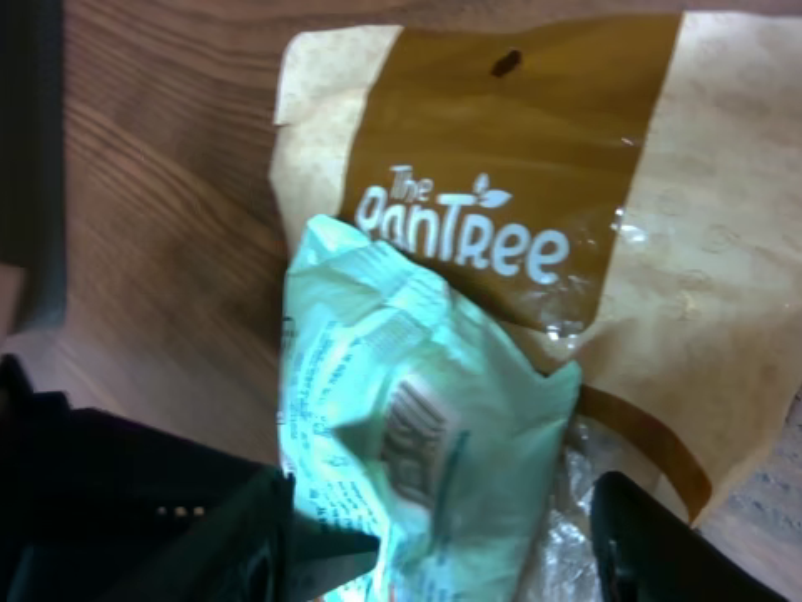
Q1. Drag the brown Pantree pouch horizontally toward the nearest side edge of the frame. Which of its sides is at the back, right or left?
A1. left

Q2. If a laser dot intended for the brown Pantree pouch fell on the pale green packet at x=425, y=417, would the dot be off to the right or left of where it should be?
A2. left

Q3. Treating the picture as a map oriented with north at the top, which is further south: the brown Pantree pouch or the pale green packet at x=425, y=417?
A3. the pale green packet

